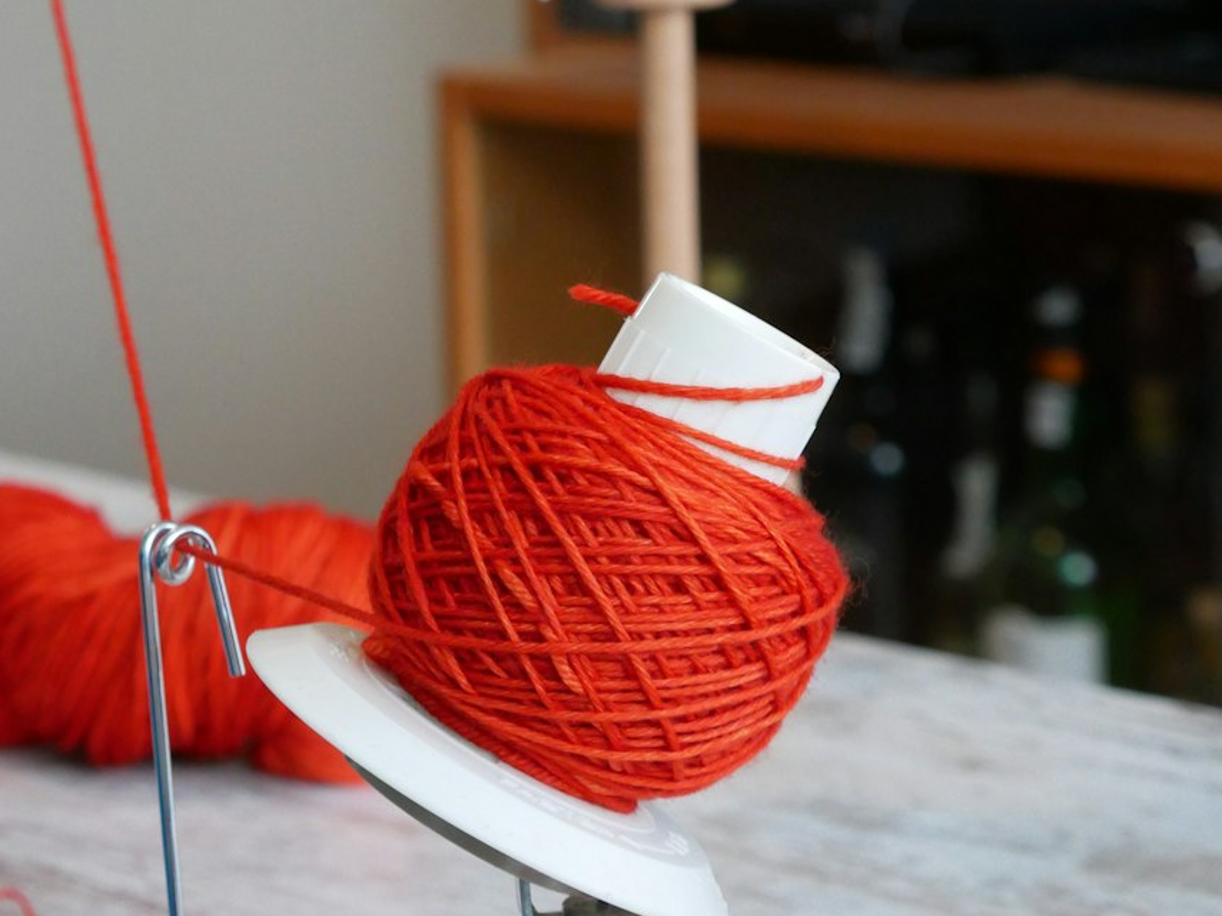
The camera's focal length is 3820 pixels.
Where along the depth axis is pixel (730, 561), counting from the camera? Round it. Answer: Around 1.0 m
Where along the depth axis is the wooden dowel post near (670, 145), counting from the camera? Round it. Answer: Around 1.2 m
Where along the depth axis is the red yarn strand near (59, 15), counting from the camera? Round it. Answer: Around 1.1 m
